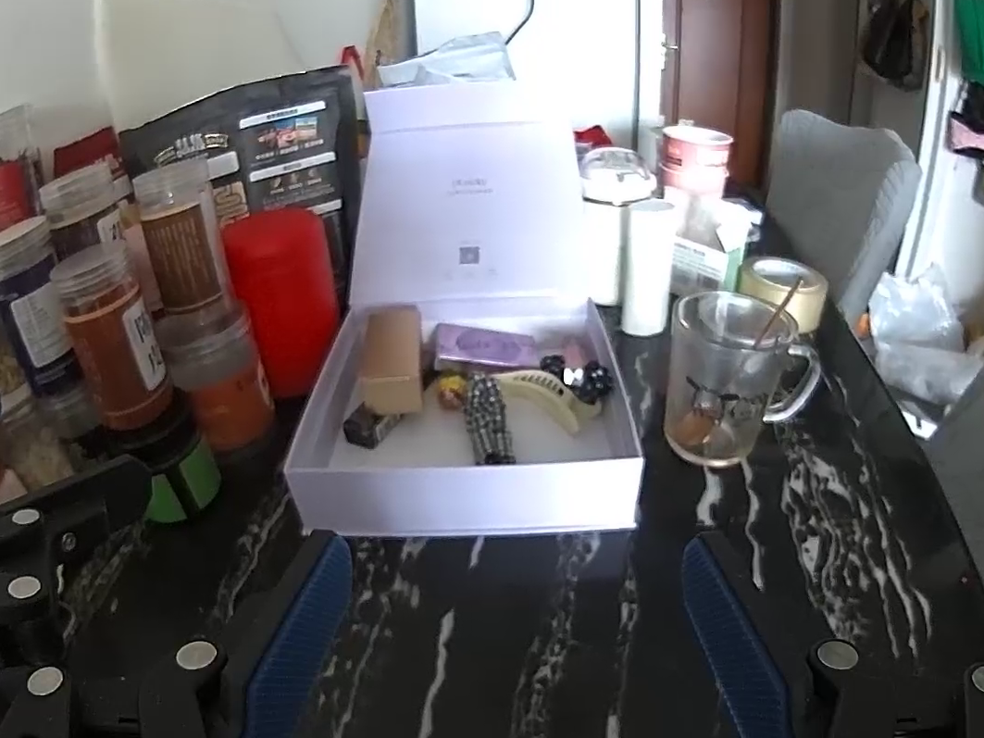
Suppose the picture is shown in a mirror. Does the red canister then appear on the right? yes
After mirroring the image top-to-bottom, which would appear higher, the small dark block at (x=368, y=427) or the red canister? the small dark block
